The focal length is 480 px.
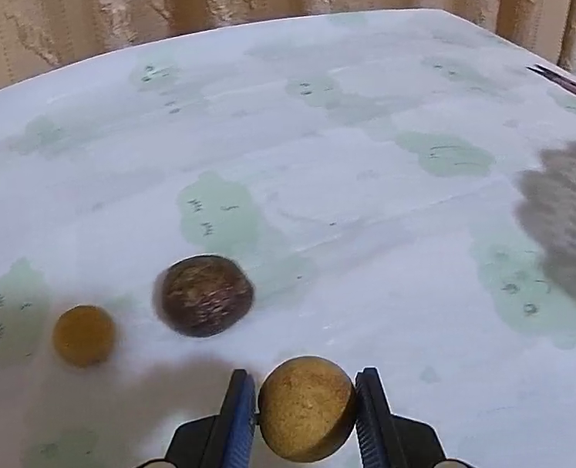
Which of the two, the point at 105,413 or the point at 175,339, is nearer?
the point at 105,413

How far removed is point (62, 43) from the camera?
22.57 inches

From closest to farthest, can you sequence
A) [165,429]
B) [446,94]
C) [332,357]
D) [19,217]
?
[165,429]
[332,357]
[19,217]
[446,94]

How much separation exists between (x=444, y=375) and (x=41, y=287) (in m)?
0.201

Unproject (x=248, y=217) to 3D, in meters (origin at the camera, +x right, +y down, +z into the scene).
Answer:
(-0.021, -0.009, 0.255)

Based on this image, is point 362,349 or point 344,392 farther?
point 362,349

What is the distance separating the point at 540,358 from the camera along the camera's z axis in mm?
178

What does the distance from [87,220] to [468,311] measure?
0.212m

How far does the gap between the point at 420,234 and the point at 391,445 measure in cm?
16.8

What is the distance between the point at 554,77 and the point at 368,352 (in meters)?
0.375

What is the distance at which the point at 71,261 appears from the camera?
237mm

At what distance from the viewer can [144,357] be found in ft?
0.628

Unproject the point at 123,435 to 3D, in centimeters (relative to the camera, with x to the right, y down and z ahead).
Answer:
(-6.4, 7.7, 16.4)

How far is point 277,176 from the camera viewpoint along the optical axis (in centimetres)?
28.1

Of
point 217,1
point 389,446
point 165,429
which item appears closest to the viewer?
point 389,446

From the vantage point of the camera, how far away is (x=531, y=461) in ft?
0.475

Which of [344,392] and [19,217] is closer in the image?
[344,392]

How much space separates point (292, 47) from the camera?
434 mm

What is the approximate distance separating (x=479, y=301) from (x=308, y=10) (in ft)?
1.912

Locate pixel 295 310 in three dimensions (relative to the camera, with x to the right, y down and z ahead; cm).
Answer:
(0.3, 3.3, 20.7)

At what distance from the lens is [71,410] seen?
0.564ft

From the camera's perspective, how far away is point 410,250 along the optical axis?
9.10 inches

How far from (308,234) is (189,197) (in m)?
0.076
